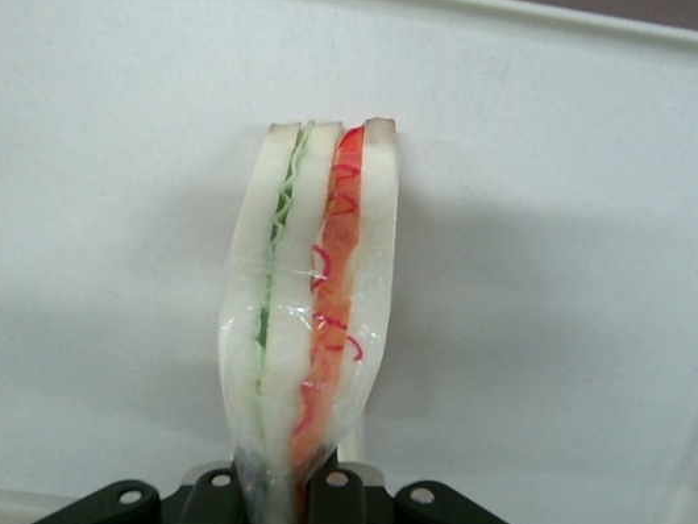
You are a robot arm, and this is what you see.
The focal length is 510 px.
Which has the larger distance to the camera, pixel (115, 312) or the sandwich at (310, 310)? pixel (115, 312)
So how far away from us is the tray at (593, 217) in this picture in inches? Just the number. 8.5
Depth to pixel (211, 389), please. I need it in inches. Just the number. 9.2
